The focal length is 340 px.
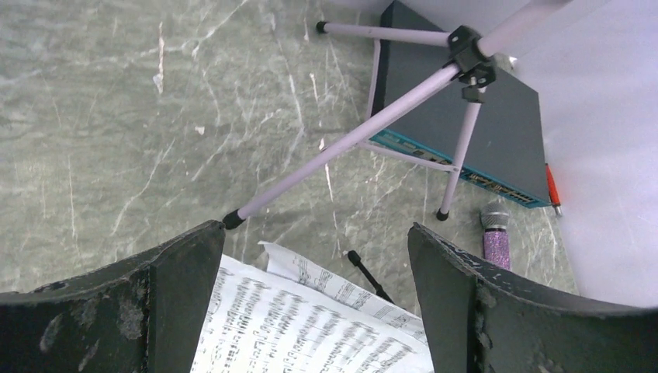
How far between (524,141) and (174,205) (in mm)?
701

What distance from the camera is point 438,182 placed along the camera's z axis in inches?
24.55

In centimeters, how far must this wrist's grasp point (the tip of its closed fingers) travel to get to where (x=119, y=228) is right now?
30.9

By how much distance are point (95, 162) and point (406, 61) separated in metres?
0.504

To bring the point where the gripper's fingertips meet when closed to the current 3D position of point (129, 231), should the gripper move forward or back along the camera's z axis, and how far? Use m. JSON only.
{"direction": "forward", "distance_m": 0.217}

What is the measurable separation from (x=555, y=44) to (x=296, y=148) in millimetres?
766

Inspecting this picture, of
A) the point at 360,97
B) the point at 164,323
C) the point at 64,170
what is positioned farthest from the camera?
the point at 360,97

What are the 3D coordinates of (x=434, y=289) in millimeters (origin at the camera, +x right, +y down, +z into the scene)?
(36, 34, 112)

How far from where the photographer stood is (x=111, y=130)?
384 millimetres

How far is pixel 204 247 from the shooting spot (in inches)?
4.93

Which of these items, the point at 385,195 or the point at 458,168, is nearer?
the point at 458,168

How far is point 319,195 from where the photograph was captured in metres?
0.494

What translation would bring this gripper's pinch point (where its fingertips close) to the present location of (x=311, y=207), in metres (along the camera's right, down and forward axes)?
(-0.018, 0.010, 0.333)

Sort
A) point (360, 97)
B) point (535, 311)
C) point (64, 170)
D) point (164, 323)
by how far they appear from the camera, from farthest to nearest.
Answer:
point (360, 97) → point (64, 170) → point (164, 323) → point (535, 311)

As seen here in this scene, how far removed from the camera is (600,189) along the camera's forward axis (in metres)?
0.755

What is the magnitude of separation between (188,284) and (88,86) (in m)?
0.388

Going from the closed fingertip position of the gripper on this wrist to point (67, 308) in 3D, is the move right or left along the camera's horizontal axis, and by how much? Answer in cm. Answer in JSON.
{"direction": "left", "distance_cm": 4.2}

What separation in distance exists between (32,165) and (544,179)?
0.867 m

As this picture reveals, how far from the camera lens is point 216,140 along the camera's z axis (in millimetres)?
441

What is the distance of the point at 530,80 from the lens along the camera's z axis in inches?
34.96

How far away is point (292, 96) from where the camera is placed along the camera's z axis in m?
0.517

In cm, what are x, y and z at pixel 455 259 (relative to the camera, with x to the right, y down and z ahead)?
(3.8, 2.1, 9.9)

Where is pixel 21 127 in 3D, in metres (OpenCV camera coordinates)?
(-0.319, -0.064, 0.345)

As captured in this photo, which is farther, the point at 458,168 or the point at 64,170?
the point at 458,168

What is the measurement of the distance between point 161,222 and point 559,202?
89.0 centimetres

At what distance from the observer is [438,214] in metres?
0.586

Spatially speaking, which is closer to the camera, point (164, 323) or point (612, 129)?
point (164, 323)
